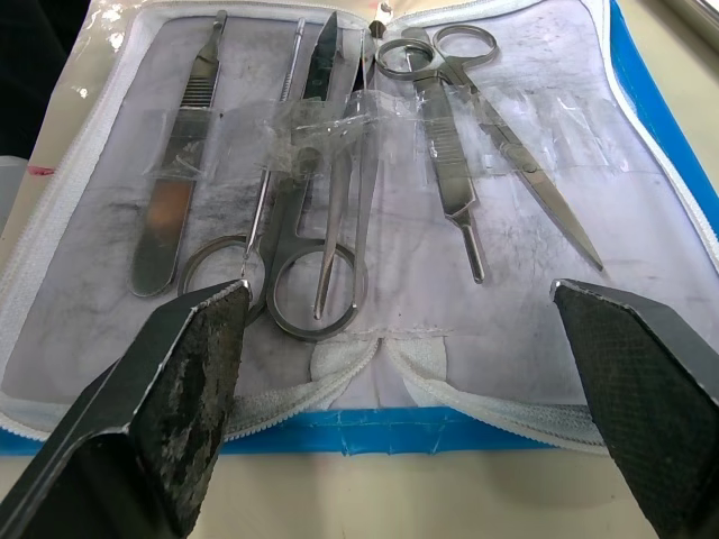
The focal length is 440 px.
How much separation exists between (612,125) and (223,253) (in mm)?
122

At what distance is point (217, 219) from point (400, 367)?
0.207ft

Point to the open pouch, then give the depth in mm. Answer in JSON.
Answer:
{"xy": [663, 157], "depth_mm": 125}

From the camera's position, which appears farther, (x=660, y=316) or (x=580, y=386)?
(x=580, y=386)

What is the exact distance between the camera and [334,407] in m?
0.096

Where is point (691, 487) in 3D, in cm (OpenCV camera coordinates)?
(4.6, 3.1, 6.0)

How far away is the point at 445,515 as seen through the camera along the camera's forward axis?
89 millimetres

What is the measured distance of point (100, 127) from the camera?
0.455ft

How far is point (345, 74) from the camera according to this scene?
0.503 feet

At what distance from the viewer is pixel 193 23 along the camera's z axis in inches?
6.74

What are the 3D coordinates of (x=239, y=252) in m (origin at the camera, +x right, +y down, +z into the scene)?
(-0.031, -0.003, 0.115)

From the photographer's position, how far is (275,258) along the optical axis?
0.113 m

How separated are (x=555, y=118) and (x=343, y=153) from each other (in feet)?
0.227

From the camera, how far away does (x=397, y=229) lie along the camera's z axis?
117 millimetres

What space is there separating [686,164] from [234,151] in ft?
0.440

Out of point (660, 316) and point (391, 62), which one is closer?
point (660, 316)

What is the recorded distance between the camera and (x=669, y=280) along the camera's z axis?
0.108 metres
